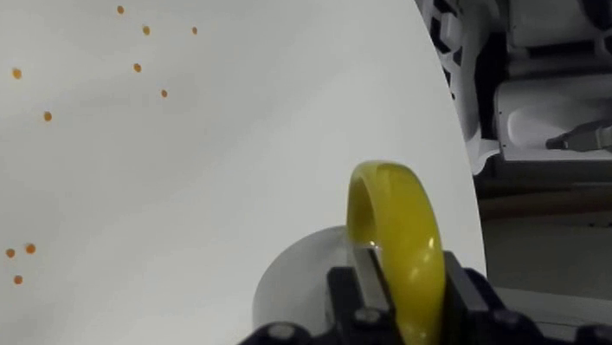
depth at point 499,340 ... 11.9 cm
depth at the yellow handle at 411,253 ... 14.9 cm
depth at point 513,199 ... 270.7 cm
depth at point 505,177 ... 277.5 cm
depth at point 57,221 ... 30.9 cm
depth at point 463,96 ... 192.5 cm
